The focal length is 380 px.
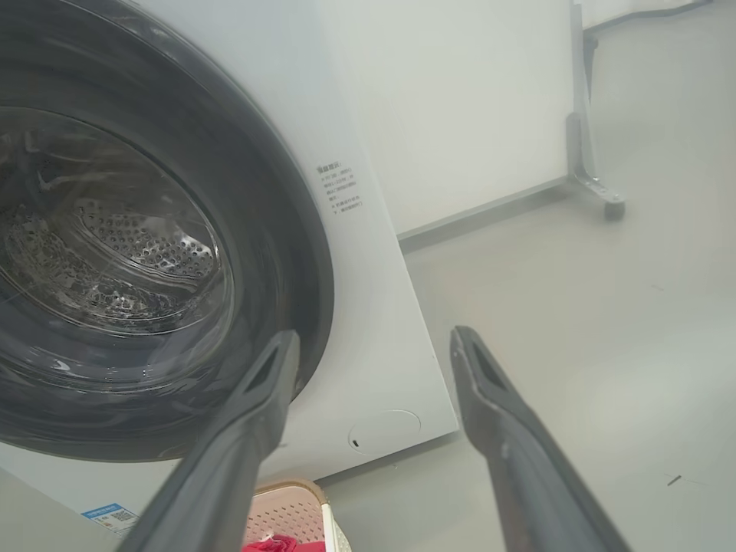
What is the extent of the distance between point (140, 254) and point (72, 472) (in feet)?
0.89

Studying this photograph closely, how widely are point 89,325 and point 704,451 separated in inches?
28.13

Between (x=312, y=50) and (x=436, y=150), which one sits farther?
(x=436, y=150)

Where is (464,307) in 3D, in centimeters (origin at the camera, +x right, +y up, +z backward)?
(20.3, -6.6, -79.4)

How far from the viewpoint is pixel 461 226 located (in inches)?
37.51

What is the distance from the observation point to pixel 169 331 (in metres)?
0.45

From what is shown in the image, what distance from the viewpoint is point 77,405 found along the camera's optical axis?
38.3 cm

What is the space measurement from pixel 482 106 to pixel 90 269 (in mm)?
757

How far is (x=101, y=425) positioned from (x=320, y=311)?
0.28m

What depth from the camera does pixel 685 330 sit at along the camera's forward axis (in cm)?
51.6

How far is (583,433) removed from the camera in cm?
49.1

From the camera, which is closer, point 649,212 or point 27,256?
point 27,256

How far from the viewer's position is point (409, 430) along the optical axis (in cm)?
50.3

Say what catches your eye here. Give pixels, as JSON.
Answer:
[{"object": "basket", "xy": [285, 514]}]

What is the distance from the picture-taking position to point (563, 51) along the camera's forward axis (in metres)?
0.78

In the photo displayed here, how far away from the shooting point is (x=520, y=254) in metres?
0.85

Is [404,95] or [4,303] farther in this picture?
[404,95]

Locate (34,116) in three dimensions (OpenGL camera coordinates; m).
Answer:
(-0.241, 0.116, -0.274)
